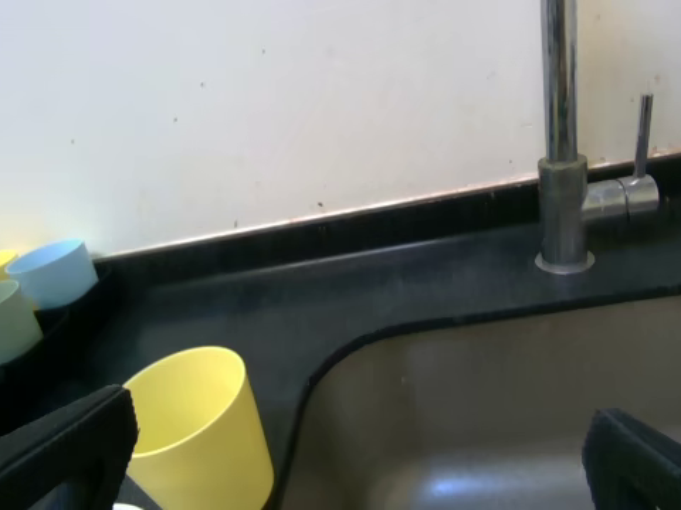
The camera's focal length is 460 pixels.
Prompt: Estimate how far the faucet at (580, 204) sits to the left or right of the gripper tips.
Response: right 0.147 m

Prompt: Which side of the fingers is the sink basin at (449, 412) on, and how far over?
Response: right 0.052 m

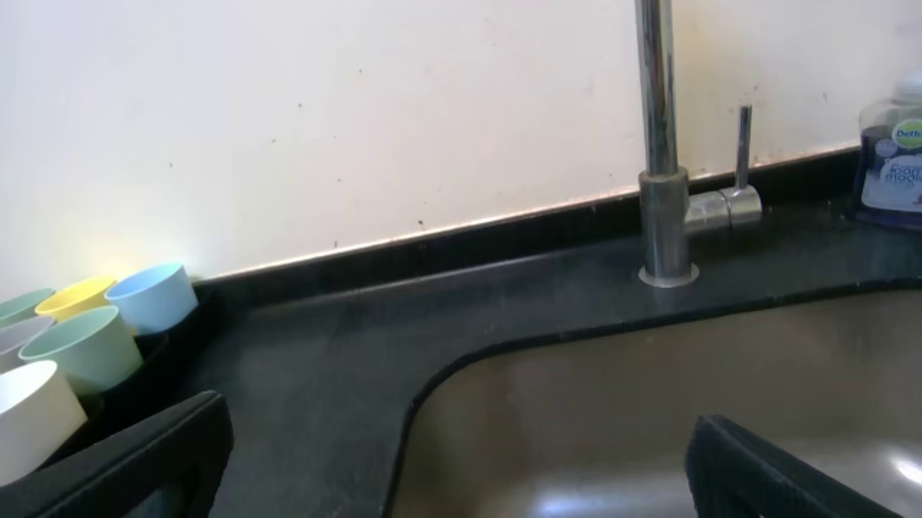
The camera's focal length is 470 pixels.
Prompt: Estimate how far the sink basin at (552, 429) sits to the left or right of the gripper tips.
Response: right 0.054 m

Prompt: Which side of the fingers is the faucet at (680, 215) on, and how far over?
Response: right 0.146 m

